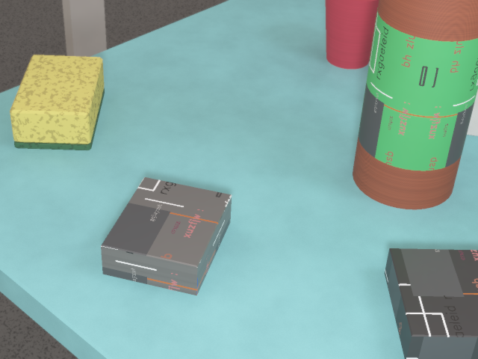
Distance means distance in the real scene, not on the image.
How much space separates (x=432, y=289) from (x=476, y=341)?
49 mm

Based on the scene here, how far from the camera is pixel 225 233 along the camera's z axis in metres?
0.657

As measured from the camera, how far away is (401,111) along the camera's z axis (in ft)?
2.115

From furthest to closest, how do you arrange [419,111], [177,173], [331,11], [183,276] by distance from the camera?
[331,11] > [177,173] > [419,111] > [183,276]

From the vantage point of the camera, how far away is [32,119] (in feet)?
2.368

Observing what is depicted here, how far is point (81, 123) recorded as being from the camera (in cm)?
72.5

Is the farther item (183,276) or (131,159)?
(131,159)

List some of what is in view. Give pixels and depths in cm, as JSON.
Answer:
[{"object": "box", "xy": [167, 235], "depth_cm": 60.8}]

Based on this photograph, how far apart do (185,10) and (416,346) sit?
2769 millimetres

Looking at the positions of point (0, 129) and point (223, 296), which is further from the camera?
point (0, 129)

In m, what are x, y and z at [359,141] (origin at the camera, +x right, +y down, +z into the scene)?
(0.102, -0.032, 0.701)

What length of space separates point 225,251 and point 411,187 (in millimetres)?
165

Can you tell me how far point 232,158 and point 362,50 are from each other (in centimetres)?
22.1

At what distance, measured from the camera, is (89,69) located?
2.561 feet

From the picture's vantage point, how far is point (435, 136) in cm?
65.2

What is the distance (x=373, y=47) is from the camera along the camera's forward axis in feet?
2.143

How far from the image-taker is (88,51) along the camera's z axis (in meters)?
2.608

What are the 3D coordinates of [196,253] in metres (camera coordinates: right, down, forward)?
(-0.030, 0.053, 0.594)
